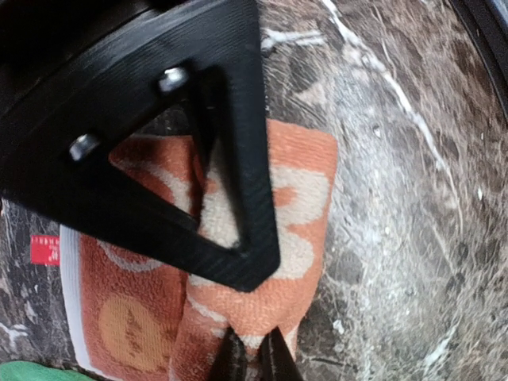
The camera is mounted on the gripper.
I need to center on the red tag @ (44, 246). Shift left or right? left
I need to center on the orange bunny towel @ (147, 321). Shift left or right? left
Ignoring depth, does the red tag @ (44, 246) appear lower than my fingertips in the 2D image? no
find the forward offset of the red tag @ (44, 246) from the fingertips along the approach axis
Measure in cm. 4.5 cm
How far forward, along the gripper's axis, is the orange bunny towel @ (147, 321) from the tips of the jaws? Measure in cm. 1.2 cm
